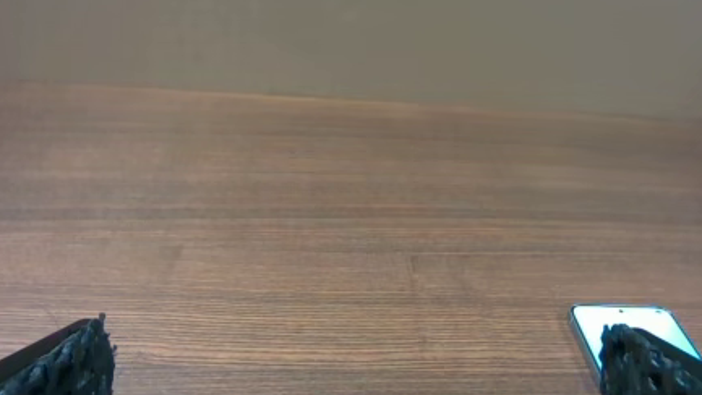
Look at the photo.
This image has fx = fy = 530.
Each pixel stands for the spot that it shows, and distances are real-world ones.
<question>what is distance between the spot at pixel 156,5 and the spot at pixel 2,128
Answer in a sentence.</question>
<answer>I get 195 millimetres.</answer>
<question>Please report the distance between the lens and the spot at pixel 166,387. Answer in a sentence.</question>
<answer>It's 289 millimetres away.</answer>
<question>What's the depth of the spot at pixel 222,390 in this frame? Tell me briefly.</question>
<answer>289 millimetres or so.</answer>
<question>What depth does the camera see the spot at pixel 438,41 at? Answer in a sentence.</question>
<answer>Its depth is about 594 millimetres.</answer>
<question>If I'm looking through this camera, how far away is the spot at pixel 415,332? Tell me briefly.</question>
<answer>Roughly 333 millimetres from the viewpoint.</answer>
